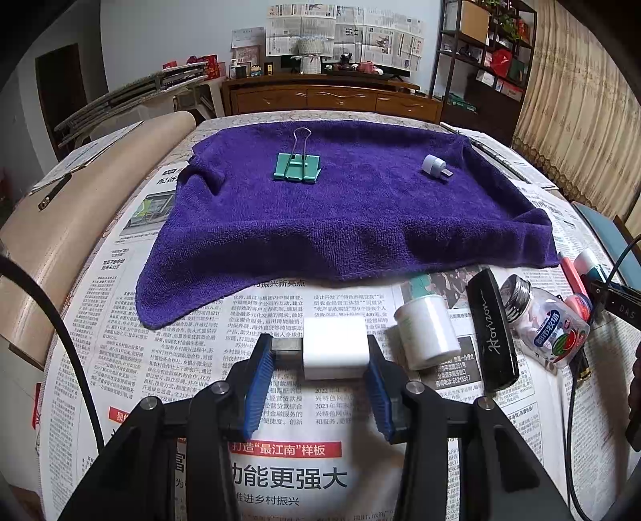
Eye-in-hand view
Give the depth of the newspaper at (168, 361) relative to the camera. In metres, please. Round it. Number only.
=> 0.12
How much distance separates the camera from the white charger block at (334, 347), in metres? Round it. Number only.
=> 0.10
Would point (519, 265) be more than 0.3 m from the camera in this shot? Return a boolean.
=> False
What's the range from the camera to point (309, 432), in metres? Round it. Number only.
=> 0.10
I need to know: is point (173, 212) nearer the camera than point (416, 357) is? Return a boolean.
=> False
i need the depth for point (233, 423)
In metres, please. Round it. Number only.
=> 0.06
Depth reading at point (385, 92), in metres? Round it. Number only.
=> 1.52
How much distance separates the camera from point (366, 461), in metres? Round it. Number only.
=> 0.09
